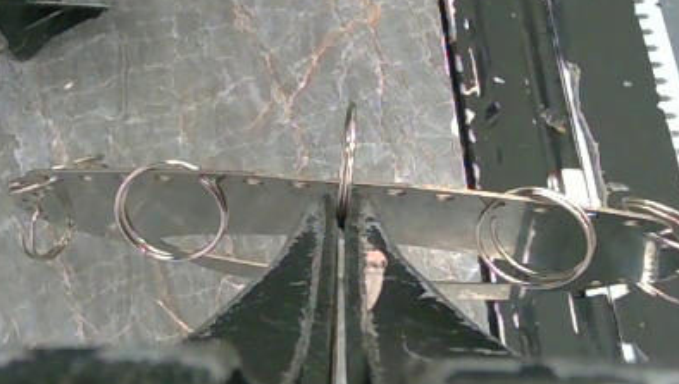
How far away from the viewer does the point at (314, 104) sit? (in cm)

43 cm

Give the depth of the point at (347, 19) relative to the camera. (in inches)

18 in

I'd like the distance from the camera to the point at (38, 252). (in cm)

41 cm

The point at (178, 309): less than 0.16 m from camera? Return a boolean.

False

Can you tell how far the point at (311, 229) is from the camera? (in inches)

5 in

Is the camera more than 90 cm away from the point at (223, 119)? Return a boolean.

False

